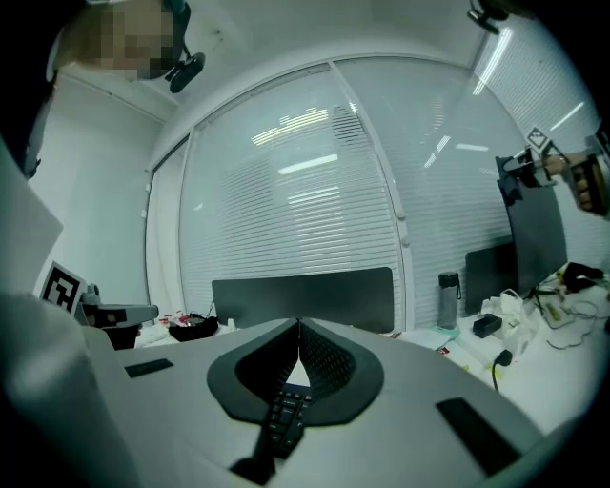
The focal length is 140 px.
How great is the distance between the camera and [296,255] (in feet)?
1.832

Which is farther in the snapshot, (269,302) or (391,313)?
(269,302)

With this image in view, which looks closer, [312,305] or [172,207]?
[312,305]

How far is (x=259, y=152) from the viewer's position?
0.659 meters

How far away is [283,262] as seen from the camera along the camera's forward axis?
22.56 inches

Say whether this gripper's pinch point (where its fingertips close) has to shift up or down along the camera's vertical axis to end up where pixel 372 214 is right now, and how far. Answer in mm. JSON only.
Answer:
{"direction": "up", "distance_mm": 173}

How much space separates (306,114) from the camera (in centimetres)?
59.4

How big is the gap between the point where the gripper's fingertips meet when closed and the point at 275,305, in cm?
47.4

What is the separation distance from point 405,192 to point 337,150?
32.2 centimetres

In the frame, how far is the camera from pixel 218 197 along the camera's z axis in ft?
2.352

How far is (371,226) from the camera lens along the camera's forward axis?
1.585ft

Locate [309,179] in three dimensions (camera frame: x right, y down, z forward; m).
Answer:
(0.023, -0.285, 0.565)

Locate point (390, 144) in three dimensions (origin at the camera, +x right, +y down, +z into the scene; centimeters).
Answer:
(35.2, -42.3, 46.0)

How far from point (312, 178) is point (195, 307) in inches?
38.29

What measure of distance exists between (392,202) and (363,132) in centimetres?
34.0

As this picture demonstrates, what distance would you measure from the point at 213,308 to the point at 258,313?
0.328 m

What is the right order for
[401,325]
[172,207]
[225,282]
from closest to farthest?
[401,325]
[225,282]
[172,207]

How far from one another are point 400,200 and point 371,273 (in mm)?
284

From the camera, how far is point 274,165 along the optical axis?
0.623 m

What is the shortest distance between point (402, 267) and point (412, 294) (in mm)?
103

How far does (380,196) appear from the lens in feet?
1.562

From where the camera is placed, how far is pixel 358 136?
0.506 metres

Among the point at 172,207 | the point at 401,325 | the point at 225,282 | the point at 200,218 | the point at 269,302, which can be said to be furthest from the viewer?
the point at 172,207

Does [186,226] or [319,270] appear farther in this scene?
[186,226]

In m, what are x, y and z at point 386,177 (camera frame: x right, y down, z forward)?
(0.308, -0.263, 0.464)

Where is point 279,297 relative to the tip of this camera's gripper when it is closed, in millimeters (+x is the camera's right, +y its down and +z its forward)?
(-85, 137, 426)

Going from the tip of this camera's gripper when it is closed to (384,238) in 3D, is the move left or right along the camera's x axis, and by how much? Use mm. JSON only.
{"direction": "right", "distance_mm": 290}
